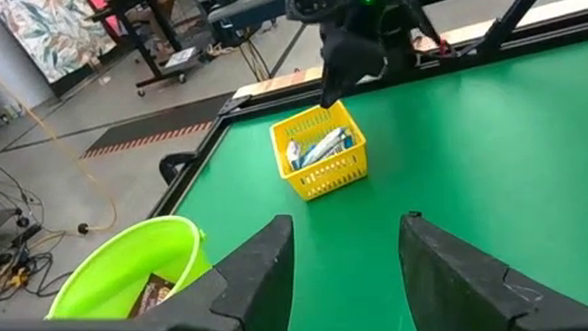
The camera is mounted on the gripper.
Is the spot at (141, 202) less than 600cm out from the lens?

yes

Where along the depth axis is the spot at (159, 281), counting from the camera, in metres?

Estimated at 0.438m.

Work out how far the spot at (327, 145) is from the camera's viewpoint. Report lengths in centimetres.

About 57.3cm.

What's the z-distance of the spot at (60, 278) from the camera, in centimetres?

Approximately 240.4cm.

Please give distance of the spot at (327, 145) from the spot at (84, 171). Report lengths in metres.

My estimate is 3.468m.

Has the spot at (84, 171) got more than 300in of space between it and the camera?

no

